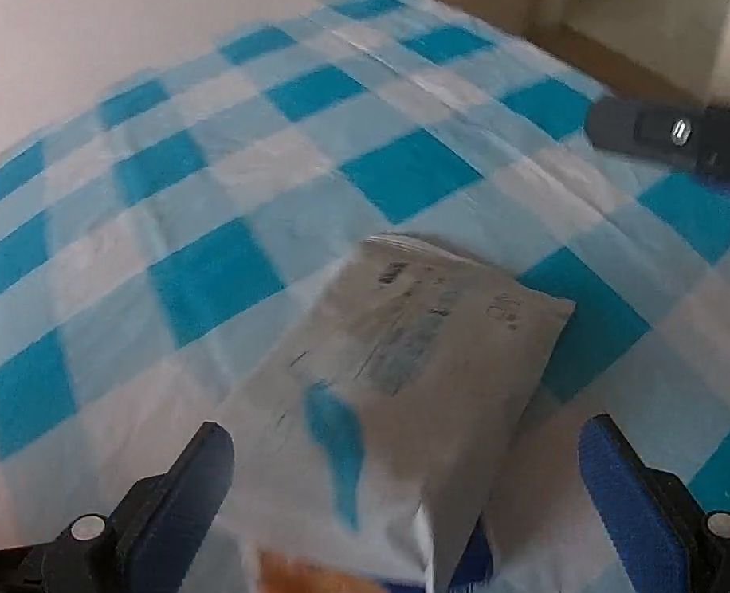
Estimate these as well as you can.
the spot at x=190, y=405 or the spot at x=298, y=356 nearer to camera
the spot at x=298, y=356

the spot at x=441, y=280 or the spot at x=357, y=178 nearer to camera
the spot at x=441, y=280

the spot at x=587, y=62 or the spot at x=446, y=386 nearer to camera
the spot at x=446, y=386

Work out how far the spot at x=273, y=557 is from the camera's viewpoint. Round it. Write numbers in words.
thirteen centimetres

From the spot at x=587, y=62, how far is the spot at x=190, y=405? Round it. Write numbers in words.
one hundred seventy-two centimetres

